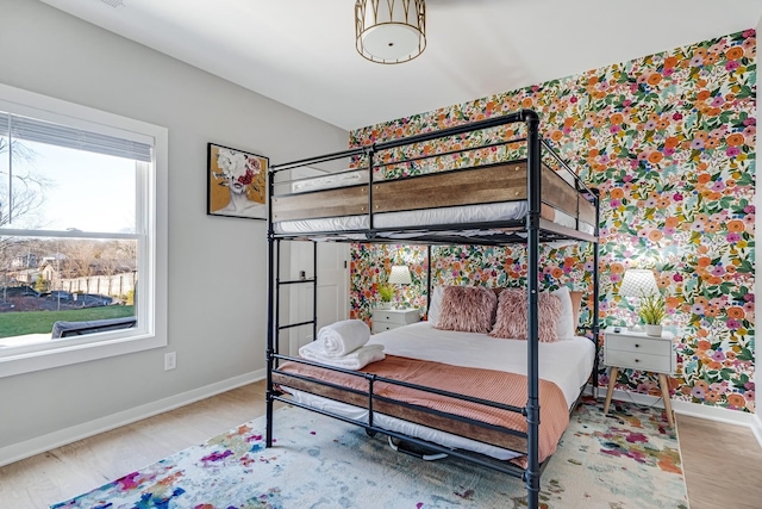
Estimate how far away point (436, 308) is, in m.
3.59
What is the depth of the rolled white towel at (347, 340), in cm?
225.6
